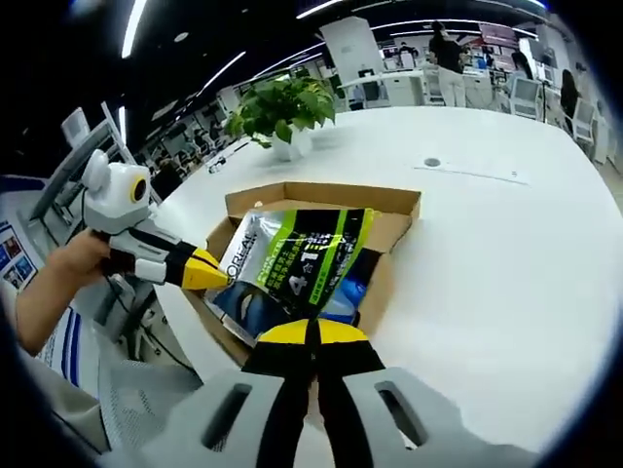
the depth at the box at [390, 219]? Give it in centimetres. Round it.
Approximately 28 cm.
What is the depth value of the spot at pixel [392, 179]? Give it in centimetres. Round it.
Approximately 41 cm.
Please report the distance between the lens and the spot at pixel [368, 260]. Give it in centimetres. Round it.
That's 20 cm.
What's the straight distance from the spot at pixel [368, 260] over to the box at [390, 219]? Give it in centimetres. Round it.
The distance is about 11 cm.
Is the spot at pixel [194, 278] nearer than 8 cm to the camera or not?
No
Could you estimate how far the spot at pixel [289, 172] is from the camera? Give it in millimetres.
The depth is 624 mm.
